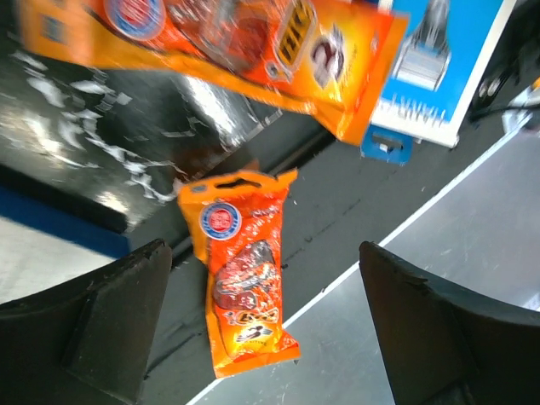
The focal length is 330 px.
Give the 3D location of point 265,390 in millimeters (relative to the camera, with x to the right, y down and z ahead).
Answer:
(-5, 193, 335)

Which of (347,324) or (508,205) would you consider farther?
(508,205)

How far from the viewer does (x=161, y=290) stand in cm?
13.4

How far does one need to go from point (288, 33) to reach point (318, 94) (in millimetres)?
34

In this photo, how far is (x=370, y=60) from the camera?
183mm

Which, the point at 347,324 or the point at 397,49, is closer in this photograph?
the point at 397,49

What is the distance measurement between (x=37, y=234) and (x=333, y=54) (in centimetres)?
17.4

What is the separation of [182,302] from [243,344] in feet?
0.191

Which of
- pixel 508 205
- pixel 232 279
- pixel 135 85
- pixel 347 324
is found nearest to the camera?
pixel 135 85

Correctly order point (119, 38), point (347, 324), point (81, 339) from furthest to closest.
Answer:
1. point (347, 324)
2. point (119, 38)
3. point (81, 339)

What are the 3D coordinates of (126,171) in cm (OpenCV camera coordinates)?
(-8.7, -1.9, 20.1)

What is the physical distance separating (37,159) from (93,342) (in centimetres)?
14.1

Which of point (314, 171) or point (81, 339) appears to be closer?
point (81, 339)

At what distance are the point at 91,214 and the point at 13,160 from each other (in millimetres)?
48

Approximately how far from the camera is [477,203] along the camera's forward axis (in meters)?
0.356

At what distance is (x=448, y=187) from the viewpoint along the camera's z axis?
32.3cm

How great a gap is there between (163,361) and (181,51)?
0.230 metres

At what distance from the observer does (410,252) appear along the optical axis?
0.340m

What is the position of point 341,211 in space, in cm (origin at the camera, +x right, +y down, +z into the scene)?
(5.9, 0.8, 27.8)

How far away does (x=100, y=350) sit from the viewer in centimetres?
8.4

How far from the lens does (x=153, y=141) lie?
0.200 metres

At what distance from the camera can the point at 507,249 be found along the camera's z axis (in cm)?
42.2

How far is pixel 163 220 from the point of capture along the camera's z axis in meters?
0.224
